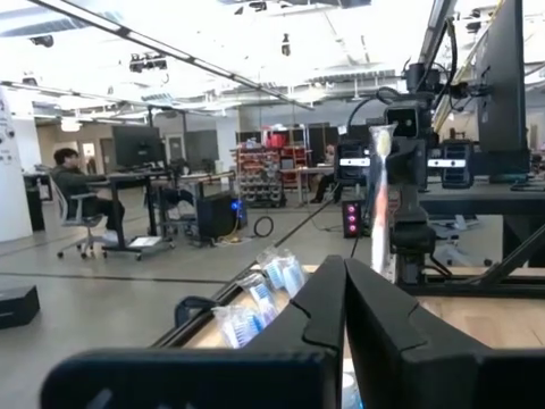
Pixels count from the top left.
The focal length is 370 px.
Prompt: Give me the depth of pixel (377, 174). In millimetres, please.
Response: About 450 millimetres from the camera.

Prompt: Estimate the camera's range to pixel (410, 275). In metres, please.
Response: Roughly 0.718 metres.

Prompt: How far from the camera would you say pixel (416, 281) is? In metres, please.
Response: Roughly 0.718 metres from the viewpoint.

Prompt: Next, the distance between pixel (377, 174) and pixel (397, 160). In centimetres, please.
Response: Around 3.0 centimetres, point to point.

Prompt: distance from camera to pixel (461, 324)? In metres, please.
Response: Estimated at 0.583 metres.

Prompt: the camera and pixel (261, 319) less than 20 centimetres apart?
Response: no

